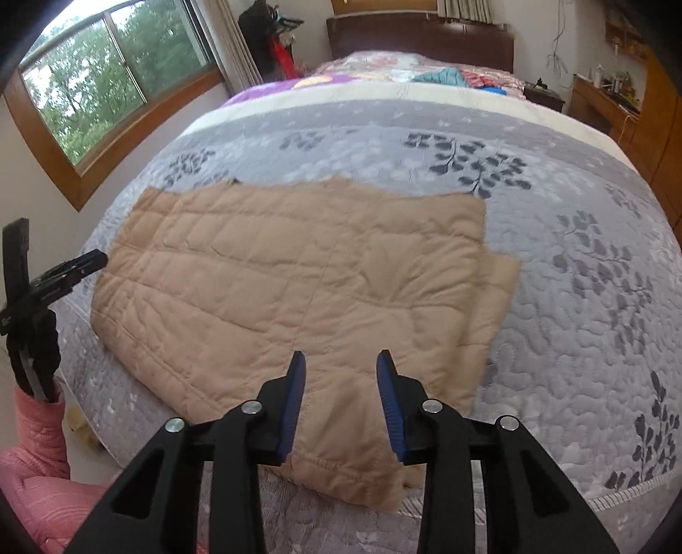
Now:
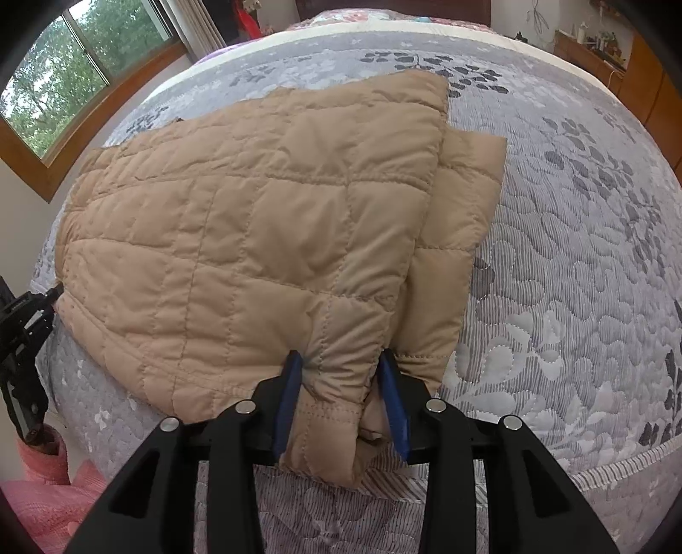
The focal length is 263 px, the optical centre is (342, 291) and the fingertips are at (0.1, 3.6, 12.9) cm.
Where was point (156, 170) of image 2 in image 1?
[240, 252]
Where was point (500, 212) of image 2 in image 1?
[509, 318]
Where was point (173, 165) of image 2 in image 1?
[260, 256]
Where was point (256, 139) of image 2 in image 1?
[340, 256]
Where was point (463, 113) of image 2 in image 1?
[491, 217]
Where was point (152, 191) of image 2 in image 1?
[240, 276]
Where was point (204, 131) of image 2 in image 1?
[281, 220]
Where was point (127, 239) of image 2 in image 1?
[216, 313]
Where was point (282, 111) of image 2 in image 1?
[355, 224]
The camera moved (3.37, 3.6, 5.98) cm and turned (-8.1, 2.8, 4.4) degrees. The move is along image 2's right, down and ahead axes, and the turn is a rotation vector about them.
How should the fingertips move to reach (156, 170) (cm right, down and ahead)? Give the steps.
Match in image 1: (240, 252)
Lens distortion: too large to triangulate
Depth ≈ 15.1 cm
Right of the camera ≈ -14.6 cm
Down from the camera ≈ -9.5 cm
From the fingertips = (right, down, depth) - fingertips = (-14.6, -9.5, 15.1) - (0.1, 3.6, 12.9) = (-14.7, -13.1, 2.2) cm
Between the fingers? no
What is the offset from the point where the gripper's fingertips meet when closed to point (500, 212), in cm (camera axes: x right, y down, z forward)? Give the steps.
Match in image 1: (509, 318)
Lens distortion: too large to triangulate
Depth ≈ 13.9 cm
Right of the camera ≈ 9.9 cm
Down from the camera ≈ -5.0 cm
From the fingertips = (right, down, depth) - fingertips = (9.9, -5.0, 13.9) - (0.1, 3.6, 12.9) = (9.8, -8.6, 1.0) cm
Between the fingers? no
